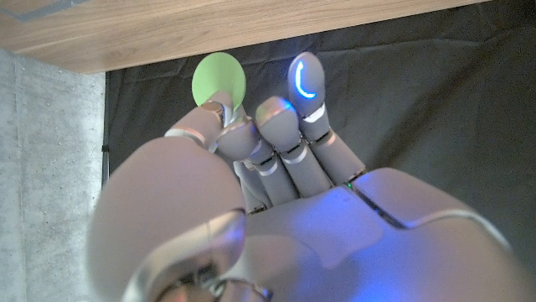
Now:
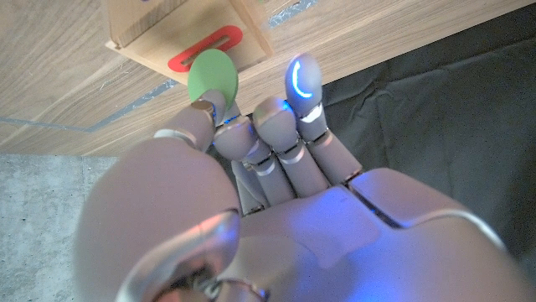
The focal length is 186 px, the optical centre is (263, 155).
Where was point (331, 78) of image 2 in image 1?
[274, 36]
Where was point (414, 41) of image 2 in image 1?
[338, 19]
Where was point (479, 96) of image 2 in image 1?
[374, 79]
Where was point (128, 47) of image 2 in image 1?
out of view
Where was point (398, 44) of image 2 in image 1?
[325, 18]
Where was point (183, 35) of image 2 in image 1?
out of view
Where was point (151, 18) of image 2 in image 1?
out of view
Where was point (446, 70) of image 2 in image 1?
[358, 53]
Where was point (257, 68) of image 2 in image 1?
out of view
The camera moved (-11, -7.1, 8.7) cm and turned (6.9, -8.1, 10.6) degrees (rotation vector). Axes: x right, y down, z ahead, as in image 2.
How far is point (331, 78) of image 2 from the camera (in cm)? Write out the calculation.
Match in image 1: (274, 36)
Lens distortion: small, but non-square pixels can throw off triangulation
Depth by eye ~ 44.4 cm
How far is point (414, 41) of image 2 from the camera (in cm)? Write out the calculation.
Match in image 1: (338, 19)
Lens distortion: small, but non-square pixels can throw off triangulation
Depth by eye ~ 37.1 cm
